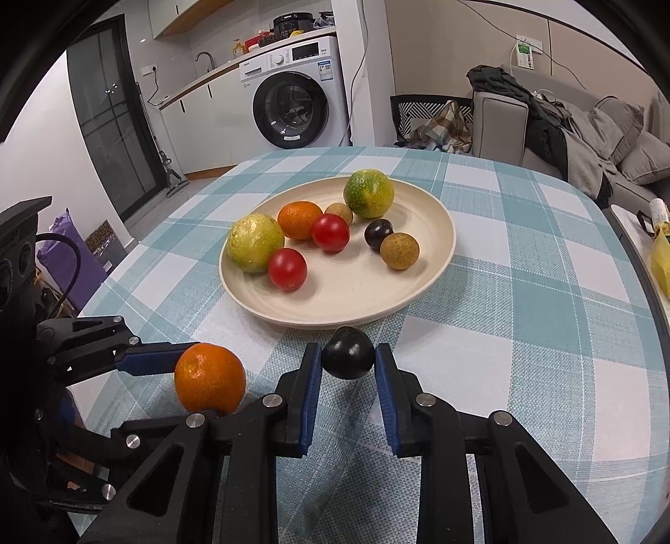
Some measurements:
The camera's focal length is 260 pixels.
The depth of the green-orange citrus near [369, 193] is 22.4 centimetres.
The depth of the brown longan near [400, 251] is 18.3 centimetres.
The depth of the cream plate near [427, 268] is 19.2 centimetres.
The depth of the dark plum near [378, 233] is 20.7 centimetres.
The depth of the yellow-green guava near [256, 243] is 19.8 centimetres.
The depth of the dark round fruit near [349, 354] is 11.5 centimetres.
